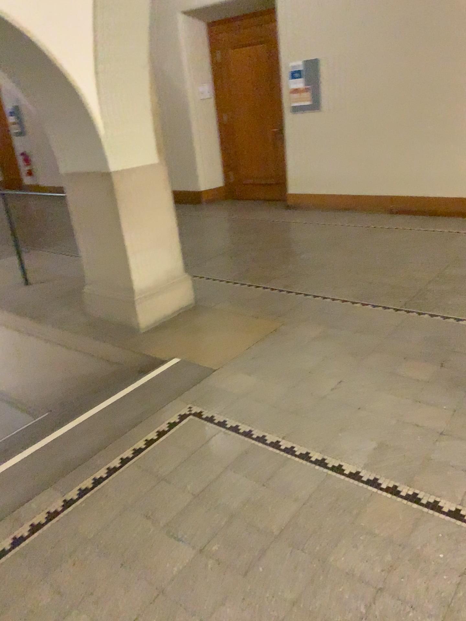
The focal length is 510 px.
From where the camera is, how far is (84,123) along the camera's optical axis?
3268 mm

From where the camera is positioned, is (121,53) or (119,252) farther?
(119,252)

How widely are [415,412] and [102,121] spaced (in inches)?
99.8

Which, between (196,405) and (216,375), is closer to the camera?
(196,405)

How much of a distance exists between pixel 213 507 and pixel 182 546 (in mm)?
214

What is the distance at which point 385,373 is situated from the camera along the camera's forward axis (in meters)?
2.88

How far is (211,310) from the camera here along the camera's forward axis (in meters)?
4.01

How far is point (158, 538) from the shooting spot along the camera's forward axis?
1959 mm

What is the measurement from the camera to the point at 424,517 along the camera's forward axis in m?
1.91

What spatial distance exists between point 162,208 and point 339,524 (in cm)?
260

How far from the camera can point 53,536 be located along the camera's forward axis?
6.64 ft

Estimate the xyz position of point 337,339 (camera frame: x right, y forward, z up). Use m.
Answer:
(0.68, 3.31, -0.23)

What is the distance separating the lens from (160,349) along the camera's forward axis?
3.50 m

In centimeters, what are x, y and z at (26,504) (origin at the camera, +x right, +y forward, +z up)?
(-87, 219, -85)

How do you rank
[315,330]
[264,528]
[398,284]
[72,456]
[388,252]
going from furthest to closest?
[388,252], [398,284], [315,330], [72,456], [264,528]

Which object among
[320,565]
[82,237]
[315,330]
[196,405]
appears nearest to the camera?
[320,565]

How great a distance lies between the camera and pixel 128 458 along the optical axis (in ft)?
7.95

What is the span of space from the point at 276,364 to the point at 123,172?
1639 millimetres

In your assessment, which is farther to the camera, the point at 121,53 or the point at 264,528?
the point at 121,53

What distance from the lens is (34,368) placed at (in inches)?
184

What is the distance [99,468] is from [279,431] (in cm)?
86

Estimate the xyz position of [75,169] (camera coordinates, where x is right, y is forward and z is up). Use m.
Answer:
(-1.08, 3.55, 0.92)

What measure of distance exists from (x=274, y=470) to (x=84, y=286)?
2444 millimetres
